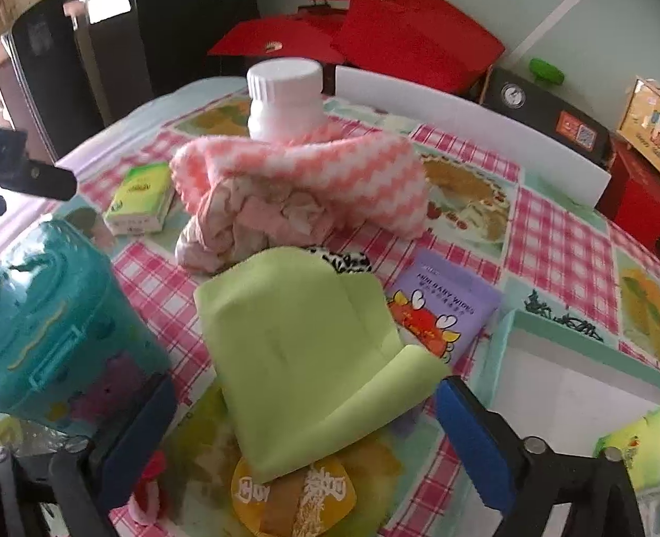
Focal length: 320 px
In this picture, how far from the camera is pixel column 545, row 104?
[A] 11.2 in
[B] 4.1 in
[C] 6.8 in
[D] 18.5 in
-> [A] 11.2 in
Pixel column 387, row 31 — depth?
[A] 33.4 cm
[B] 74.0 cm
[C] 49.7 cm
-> [A] 33.4 cm
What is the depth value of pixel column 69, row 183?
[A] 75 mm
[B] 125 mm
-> [B] 125 mm
